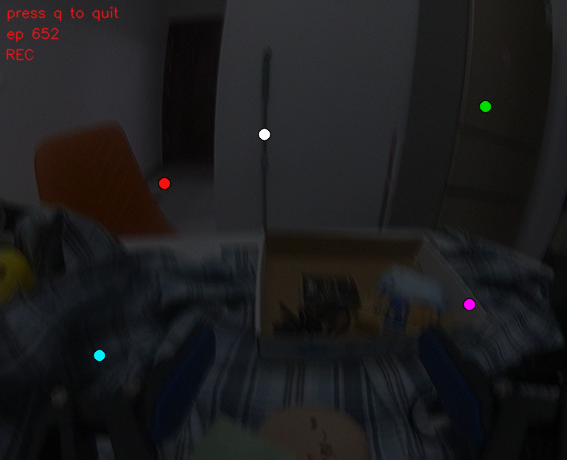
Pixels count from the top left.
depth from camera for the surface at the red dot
The scene depth at the surface at the red dot is 323 cm.

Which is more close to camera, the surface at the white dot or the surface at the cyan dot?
In this photo, of the surface at the white dot and the surface at the cyan dot, the one closer to the camera is the surface at the cyan dot.

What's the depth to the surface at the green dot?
The surface at the green dot is at a depth of 81 cm.

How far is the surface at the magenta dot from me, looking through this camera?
From the viewpoint of this photo, the surface at the magenta dot is 27 cm away.

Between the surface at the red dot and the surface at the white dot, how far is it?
Between the surface at the white dot and the surface at the red dot, the distance is 235 cm.

